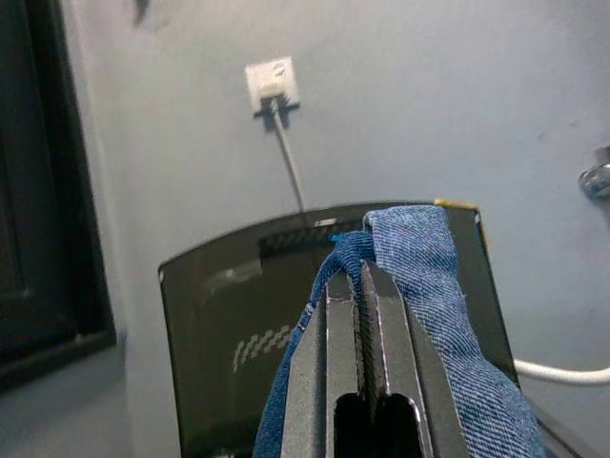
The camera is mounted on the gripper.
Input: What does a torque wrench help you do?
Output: It helps you tighten a bolt or nut to a set torque.
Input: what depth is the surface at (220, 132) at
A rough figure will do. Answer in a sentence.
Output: The range from the camera to the surface at (220, 132) is 0.67 m.
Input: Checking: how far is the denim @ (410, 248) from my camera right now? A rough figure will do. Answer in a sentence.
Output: The camera is separated from the denim @ (410, 248) by 0.12 m.
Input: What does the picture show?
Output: A gripper holds blue denim fabric in front of a dark, glossy panel by a pale wall.
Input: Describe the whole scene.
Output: A gripper is holding a piece of blue denim in front of a dark, glossy panel with a curved top edge. Behind it is a pale wall with a white socket and a cable, and a dark frame stands on the left. A shiny metal fitting and a white hose or cable can be seen on the right.
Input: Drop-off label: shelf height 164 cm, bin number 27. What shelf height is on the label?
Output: The shelf height on the label is 164 cm.
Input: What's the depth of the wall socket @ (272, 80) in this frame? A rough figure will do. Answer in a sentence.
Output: The depth at the wall socket @ (272, 80) is 0.66 m.
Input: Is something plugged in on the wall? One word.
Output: Yes
